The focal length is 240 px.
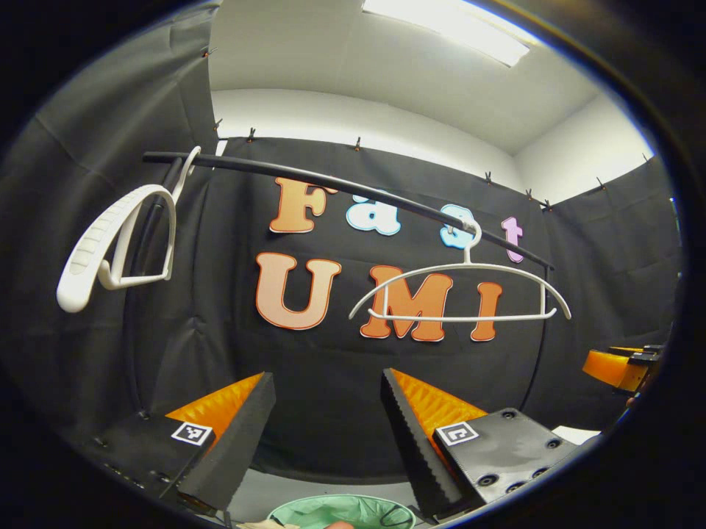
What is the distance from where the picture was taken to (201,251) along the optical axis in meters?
0.80

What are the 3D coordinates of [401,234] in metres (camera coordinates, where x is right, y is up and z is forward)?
(0.193, 0.137, 0.918)

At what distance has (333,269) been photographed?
2.781 ft

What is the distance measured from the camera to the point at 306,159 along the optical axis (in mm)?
992

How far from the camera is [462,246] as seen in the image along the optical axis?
0.92m

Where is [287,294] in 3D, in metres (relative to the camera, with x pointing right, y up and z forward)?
(-0.235, -0.126, 0.822)

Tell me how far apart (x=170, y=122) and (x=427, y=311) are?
4.000 feet

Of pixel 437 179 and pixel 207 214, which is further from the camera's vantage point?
pixel 437 179

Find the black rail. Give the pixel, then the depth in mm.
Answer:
[344,184], 288 mm

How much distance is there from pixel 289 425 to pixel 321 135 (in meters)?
1.92

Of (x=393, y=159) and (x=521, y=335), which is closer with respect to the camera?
(x=521, y=335)

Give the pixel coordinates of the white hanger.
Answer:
[460, 294]

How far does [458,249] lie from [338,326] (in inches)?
23.47

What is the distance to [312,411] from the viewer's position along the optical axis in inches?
27.69

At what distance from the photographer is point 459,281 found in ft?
2.80

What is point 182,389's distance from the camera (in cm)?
54.3

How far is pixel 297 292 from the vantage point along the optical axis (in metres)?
0.83

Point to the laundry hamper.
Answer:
(341, 512)

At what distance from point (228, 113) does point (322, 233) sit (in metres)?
1.51

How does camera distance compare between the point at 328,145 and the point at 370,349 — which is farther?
the point at 328,145
